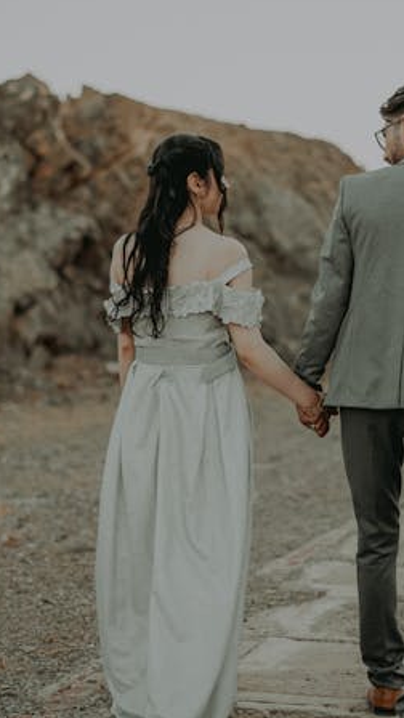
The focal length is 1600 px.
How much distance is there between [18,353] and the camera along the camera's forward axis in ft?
84.1

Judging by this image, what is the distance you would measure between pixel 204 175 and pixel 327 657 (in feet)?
7.32

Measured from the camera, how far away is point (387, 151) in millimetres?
5468

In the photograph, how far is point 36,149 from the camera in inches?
1051

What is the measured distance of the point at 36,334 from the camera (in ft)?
85.3

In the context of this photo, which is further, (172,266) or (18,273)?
(18,273)

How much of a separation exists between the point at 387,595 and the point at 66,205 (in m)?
22.2

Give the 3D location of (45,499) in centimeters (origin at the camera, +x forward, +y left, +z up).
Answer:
(1264, 124, -111)

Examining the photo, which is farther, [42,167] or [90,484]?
[42,167]

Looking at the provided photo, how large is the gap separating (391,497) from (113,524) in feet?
3.18

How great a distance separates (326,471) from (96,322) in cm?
1253

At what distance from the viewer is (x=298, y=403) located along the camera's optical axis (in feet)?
18.3

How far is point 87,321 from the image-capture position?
27.3m

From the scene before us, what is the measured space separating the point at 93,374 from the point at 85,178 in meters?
3.77

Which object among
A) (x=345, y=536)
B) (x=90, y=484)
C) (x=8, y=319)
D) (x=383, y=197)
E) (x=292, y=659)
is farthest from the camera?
(x=8, y=319)

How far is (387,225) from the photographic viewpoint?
5265 mm

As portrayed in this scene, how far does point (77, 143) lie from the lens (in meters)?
28.6

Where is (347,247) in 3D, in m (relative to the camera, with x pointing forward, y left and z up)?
(5.40, -0.49, 0.37)

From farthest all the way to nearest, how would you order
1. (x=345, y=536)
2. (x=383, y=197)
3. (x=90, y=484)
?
(x=90, y=484) → (x=345, y=536) → (x=383, y=197)

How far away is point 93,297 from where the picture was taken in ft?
90.6

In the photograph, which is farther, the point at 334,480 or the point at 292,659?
the point at 334,480

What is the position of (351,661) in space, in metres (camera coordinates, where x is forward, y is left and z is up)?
(6.50, -0.61, -1.23)

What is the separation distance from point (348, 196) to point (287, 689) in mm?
1877
